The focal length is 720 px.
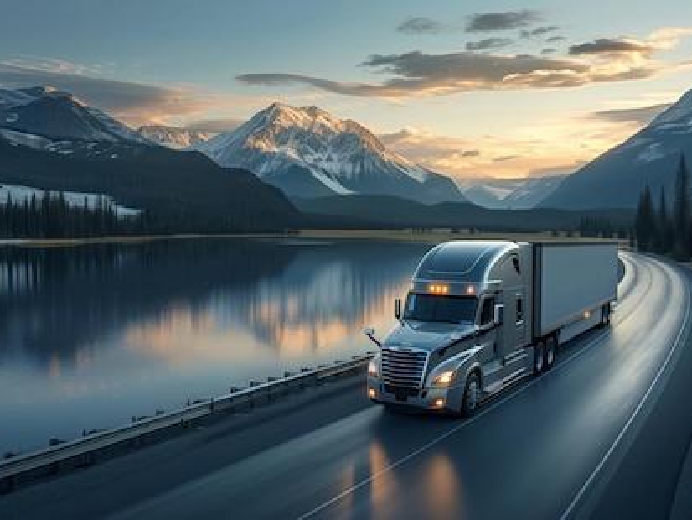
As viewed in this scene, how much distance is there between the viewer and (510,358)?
23307mm

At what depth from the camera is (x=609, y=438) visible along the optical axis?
60.9 ft

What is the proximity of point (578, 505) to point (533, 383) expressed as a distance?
36.9 ft

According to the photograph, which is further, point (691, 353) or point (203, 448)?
point (691, 353)

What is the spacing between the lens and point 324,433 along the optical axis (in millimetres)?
19046

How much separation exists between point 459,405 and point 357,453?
4047 mm

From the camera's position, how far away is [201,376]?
3563 cm

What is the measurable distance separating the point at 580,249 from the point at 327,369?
1323 centimetres

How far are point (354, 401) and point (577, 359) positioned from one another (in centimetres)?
1149

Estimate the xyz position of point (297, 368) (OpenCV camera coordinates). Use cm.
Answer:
(-256, 566, 3754)

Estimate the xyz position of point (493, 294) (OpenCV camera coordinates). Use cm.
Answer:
(445, 104, 2209)

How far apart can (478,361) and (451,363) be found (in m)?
1.47

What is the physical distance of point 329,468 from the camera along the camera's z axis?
52.7 ft

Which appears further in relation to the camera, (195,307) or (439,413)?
(195,307)

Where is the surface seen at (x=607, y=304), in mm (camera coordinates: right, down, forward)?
(13914, 2374, 39277)

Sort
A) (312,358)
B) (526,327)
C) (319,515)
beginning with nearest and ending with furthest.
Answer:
(319,515), (526,327), (312,358)

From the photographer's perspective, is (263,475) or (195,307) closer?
(263,475)

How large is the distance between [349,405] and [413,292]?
4.00m

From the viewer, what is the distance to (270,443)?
59.4 feet

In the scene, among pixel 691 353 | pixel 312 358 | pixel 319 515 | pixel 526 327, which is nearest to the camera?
pixel 319 515

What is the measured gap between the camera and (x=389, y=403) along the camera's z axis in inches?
789

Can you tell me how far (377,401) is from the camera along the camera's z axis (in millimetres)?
20261

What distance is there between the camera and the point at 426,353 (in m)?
19.5
